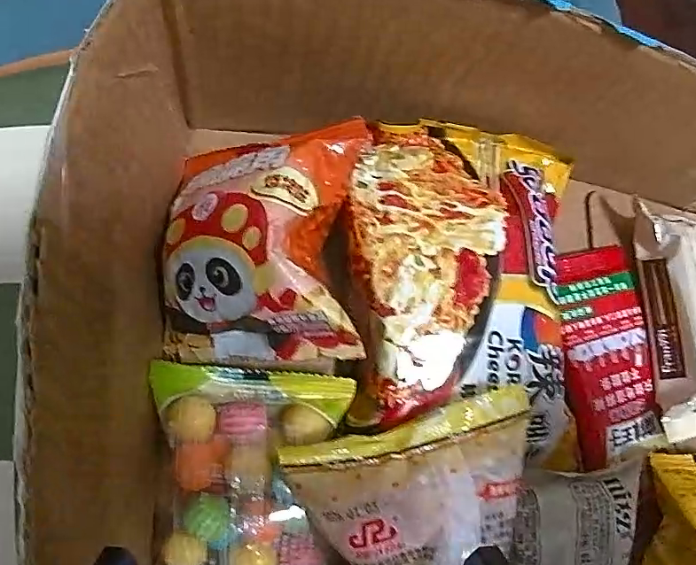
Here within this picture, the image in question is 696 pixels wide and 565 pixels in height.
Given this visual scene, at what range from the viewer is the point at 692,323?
0.722 ft

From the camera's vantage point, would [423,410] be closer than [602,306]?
Yes

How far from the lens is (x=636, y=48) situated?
0.17 meters

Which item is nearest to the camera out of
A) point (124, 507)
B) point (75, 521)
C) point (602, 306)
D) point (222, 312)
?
point (75, 521)

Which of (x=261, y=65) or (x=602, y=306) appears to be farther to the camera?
(x=602, y=306)

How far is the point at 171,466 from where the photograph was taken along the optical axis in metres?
0.18

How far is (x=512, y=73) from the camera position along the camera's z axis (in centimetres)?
19.3

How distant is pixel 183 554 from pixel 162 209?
0.409ft

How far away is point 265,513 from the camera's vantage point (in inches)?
6.74

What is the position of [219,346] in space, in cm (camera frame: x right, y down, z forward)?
(-4.5, 2.2, 18.8)

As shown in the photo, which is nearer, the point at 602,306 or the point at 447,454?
the point at 447,454

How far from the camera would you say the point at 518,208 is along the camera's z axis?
208mm

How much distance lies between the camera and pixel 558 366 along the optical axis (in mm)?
200

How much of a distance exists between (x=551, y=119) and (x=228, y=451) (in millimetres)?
187

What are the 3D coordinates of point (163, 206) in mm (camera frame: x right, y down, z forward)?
(-66, -30, 191)

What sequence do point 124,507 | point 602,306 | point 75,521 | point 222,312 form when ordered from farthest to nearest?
point 602,306
point 222,312
point 124,507
point 75,521

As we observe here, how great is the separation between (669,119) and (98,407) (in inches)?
9.65

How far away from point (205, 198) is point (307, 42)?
66 mm

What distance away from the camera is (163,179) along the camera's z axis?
189mm

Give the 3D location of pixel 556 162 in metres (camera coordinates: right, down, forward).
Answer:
(0.095, -0.059, 0.236)

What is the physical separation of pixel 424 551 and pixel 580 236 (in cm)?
18.0

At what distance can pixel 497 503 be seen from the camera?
0.16m

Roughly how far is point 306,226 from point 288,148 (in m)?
0.03
